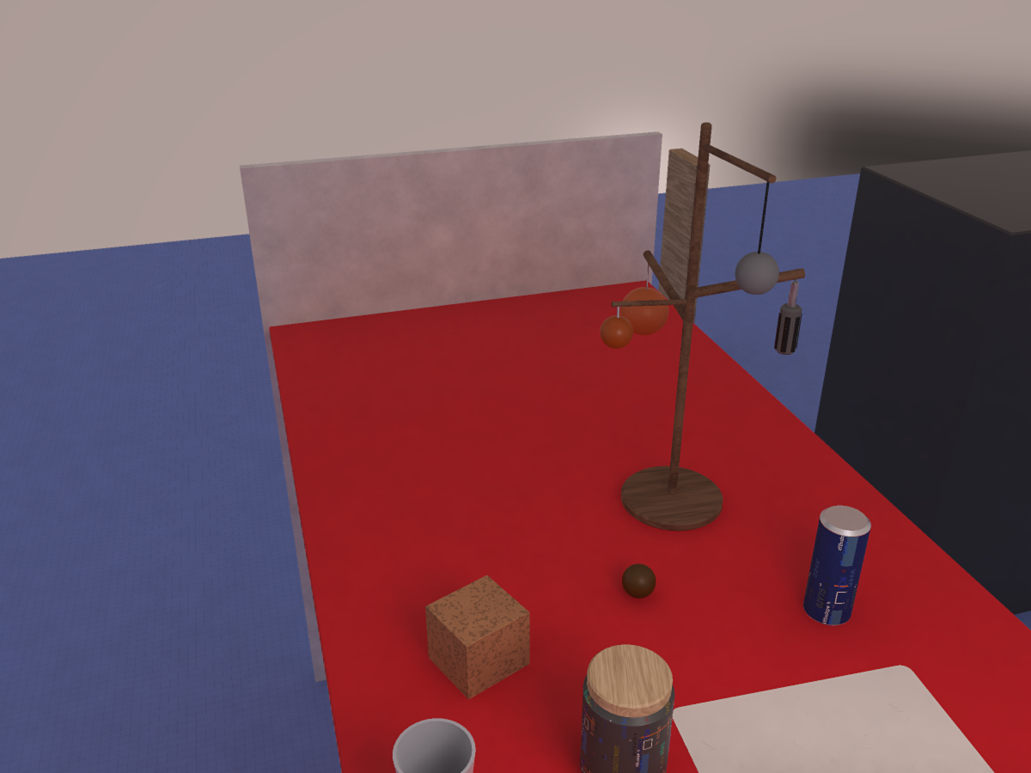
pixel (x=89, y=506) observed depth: 2807 mm.
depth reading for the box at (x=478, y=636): 946 mm.
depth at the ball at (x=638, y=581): 1081 mm.
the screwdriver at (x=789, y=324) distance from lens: 1153 mm.
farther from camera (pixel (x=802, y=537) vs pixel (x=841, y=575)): Pixel (x=802, y=537).
